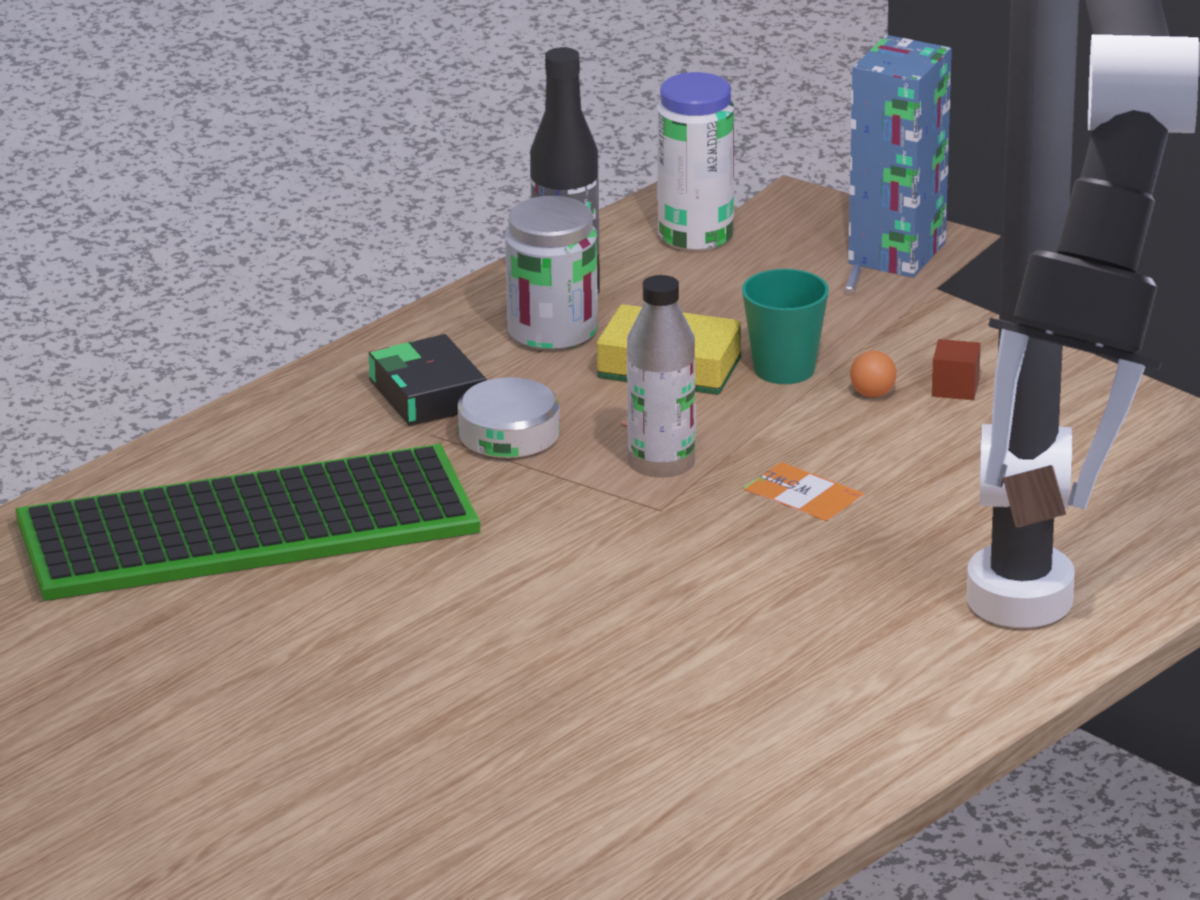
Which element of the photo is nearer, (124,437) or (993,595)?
(993,595)

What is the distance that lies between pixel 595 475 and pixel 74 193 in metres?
2.055

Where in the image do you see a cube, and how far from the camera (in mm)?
[956, 369], 3810 mm

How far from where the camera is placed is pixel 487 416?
147.06 inches

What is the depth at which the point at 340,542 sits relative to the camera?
3611 millimetres

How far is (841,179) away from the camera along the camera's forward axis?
18.521ft

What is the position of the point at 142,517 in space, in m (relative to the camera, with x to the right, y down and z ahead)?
(-0.370, 0.055, 3.639)

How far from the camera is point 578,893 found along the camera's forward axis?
3216mm

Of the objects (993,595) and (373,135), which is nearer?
(993,595)

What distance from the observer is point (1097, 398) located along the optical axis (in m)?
3.823

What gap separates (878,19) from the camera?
6054mm

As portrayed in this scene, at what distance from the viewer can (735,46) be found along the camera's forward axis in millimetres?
5986

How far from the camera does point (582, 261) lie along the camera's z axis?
386.4cm

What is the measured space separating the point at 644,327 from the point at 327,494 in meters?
0.292

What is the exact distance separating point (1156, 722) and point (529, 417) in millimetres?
1023

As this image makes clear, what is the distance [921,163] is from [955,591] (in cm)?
54.4

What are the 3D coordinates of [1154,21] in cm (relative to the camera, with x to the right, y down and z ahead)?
(36.7, -28.3, 297.3)

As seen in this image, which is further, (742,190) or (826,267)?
(742,190)

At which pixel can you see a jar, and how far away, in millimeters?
[551, 273], 3857 millimeters
